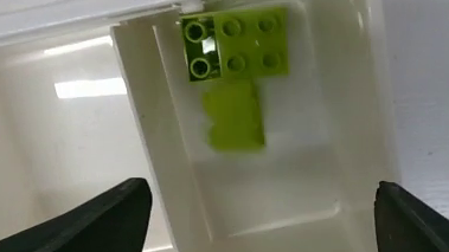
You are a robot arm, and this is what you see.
What is the forward (approach-axis) distance from the jaw tips to the wide white three-compartment plastic tray at pixel column 379, row 88 (centimetres)? Tell me briefly.
2.5 cm more.
How far forward along the approach axis does the lime green plastic brick at pixel column 236, row 46 sit relative to the gripper's fingertips (centimetres)? Tell me briefly.
Around 8.6 cm forward.
The wide white three-compartment plastic tray at pixel column 379, row 88 sideways from the fingers: how far (centimetres)? Tell me briefly.
3.9 cm right, more or less.
